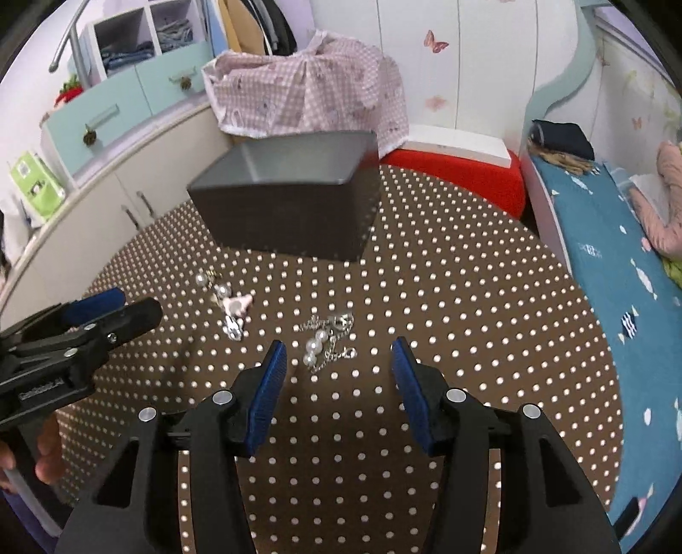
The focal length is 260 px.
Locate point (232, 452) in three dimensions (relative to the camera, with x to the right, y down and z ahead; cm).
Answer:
(-2.9, 4.8, 6.0)

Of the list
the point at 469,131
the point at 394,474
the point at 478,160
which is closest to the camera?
the point at 394,474

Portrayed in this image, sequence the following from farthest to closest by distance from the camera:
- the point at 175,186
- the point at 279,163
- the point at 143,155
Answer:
the point at 175,186 > the point at 143,155 > the point at 279,163

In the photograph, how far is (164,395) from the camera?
0.477 feet

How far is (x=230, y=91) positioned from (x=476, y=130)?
1.212m

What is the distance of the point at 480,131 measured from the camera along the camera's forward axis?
1090 mm

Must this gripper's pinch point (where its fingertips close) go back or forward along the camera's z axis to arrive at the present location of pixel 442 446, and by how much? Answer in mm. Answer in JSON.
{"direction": "back", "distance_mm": 68}

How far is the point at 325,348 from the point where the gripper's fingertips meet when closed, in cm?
2.8

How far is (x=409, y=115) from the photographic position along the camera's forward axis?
46.97 inches

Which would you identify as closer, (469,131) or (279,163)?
(279,163)

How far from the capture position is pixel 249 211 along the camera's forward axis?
0.184 m

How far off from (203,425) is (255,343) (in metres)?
0.104

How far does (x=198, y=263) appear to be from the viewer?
0.225m

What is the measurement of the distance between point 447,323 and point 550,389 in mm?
84

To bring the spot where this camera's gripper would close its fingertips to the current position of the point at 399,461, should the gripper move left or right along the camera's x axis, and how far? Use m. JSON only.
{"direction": "right", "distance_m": 0.031}

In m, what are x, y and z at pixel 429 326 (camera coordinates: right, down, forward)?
(0.058, 0.026, 0.155)

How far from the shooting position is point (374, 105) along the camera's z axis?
2.859 ft

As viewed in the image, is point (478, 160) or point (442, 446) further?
point (478, 160)

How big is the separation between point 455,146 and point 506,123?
42.4cm

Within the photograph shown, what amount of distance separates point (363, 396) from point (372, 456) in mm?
34

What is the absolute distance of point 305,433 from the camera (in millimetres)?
125

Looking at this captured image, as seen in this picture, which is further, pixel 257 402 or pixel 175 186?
pixel 175 186

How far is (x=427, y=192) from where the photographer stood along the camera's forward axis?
0.789 ft

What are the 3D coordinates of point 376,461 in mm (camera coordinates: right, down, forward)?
(20, 89, 110)

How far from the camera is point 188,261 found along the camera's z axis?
0.230m

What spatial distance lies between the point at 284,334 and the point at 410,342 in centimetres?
7.9

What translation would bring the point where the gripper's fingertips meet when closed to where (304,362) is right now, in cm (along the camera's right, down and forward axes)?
(-2.0, 0.9, 2.1)
